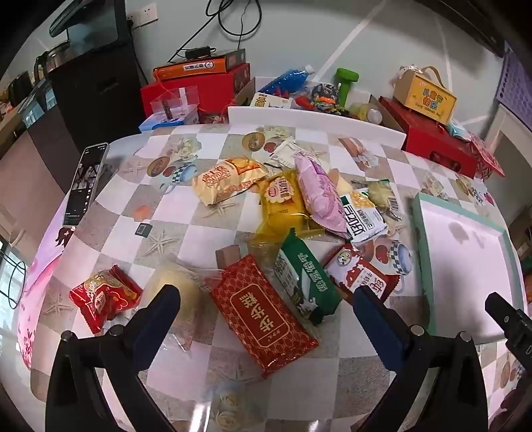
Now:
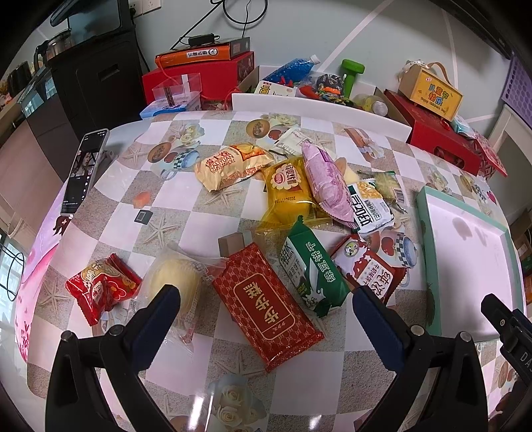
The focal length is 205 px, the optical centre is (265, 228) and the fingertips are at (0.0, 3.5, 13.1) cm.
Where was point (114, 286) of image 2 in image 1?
[116, 296]
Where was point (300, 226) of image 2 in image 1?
[293, 238]
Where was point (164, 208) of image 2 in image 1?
[163, 221]
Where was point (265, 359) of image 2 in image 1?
[261, 366]
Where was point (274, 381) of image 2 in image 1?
[270, 387]
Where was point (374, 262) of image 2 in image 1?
[367, 270]
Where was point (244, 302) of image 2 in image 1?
[240, 311]
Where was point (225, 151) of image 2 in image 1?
[221, 166]
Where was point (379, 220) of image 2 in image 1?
[372, 229]
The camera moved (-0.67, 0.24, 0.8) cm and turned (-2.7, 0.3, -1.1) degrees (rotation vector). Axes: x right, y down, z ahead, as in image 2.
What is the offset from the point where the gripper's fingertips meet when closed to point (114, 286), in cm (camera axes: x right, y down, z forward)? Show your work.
Match in image 1: (116, 296)
Lens distortion: too large to triangulate
Depth ~ 15.3 cm
Right of the camera ~ -14.6 cm
Down from the camera ~ 5.6 cm
From the fingertips = (right, down, depth) - fingertips = (-14.6, 5.6, 15.3) - (0.0, 3.5, 13.1) = (-14.6, 2.1, 2.2) cm
Would closing now pinch that exact spot? no
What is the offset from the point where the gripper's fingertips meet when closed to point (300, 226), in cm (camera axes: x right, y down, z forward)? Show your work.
Match in image 1: (293, 238)
Lens distortion: small
Without the rotation = (293, 238) rotated by (2.7, -0.3, 1.1) degrees = (292, 229)
Shift in x = 292 - 300 = -8 px, too small to triangulate
Depth ~ 17.7 cm
Right of the camera = (x - centre x) * depth / focal length = (300 - 265) * 17.7 / 205 = 3.0 cm
Down from the camera = (y - centre y) * depth / focal length = (226 - 228) * 17.7 / 205 = -0.2 cm
From the fingertips = (right, down, depth) - fingertips = (3.0, -0.2, 17.7) - (0.0, 3.5, 13.1) = (3.0, -3.7, 4.6) cm
Would closing now pinch that exact spot? no
